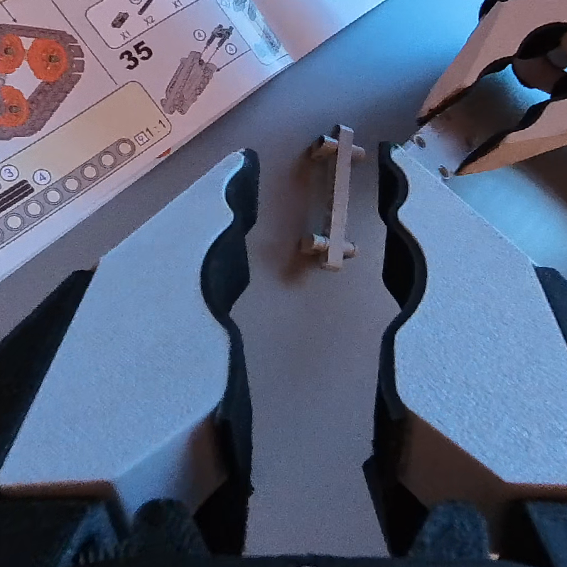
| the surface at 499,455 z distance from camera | 6.8 centimetres |
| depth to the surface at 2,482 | 7.0 centimetres |
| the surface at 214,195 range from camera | 11.3 centimetres |
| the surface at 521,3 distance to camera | 23.2 centimetres |
